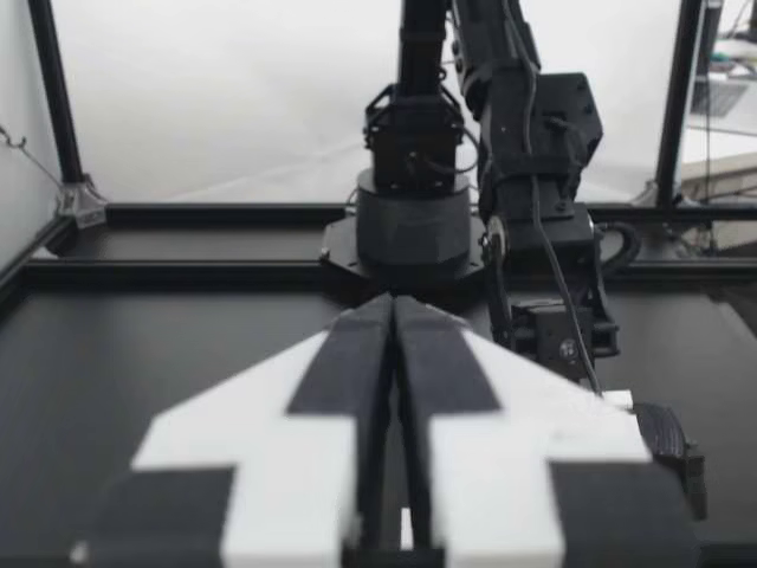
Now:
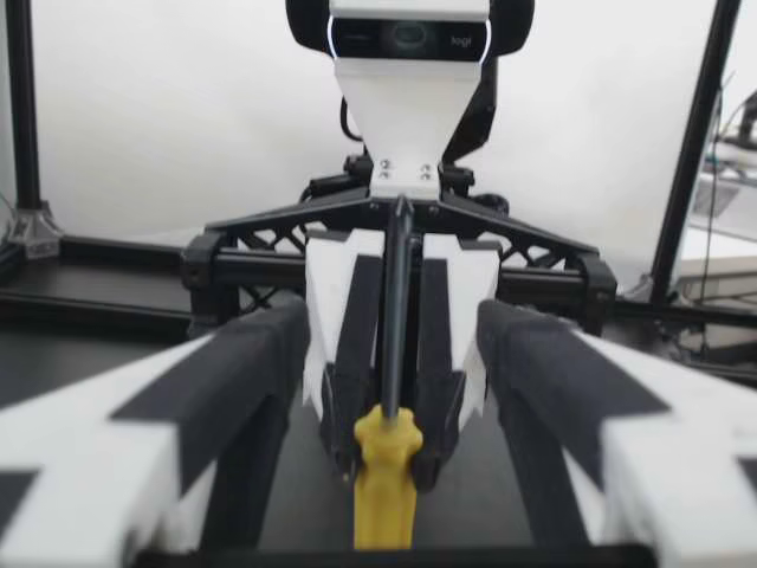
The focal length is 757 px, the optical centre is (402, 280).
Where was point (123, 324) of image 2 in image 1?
[174, 277]
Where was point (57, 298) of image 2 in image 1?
[116, 260]
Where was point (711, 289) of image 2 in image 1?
[715, 188]
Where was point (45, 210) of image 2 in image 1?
[88, 182]
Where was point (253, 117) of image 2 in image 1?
[266, 72]
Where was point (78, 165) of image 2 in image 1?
[112, 136]
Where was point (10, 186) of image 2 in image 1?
[54, 163]
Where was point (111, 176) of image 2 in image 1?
[143, 144]
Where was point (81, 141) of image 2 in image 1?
[111, 114]
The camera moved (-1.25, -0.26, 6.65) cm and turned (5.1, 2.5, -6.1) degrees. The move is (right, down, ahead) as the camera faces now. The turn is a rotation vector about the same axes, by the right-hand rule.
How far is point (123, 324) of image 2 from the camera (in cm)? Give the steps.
In image 1: (174, 277)
Lens distortion: small
Corrected for the turn = (174, 277) rotated by (-5.1, -2.5, 6.1) degrees = (135, 318)
Disparity in x = 135 - 123 = 12 px
Pixels from centre = 135 - 402 = -267 px
Depth = (focal length * move right - pixels from centre * move ahead) / disparity = (757 * (-1.25) - (-267) * 6.65) / 12 = (-946.25 - (-1775.55)) / 12 = 829.3 / 12 = 69.1 cm
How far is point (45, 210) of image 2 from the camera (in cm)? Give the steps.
In image 1: (88, 182)
Lens distortion: small
Corrected for the turn = (88, 182) rotated by (-5.1, -2.5, 6.1) degrees = (61, 214)
Disparity in x = 61 - 45 = 16 px
Pixels from centre = 61 - 402 = -341 px
Depth = (focal length * move right - pixels from centre * move ahead) / disparity = (757 * (-1.25) - (-341) * 6.65) / 16 = (-946.25 - (-2267.65)) / 16 = 1321.4 / 16 = 82.6 cm
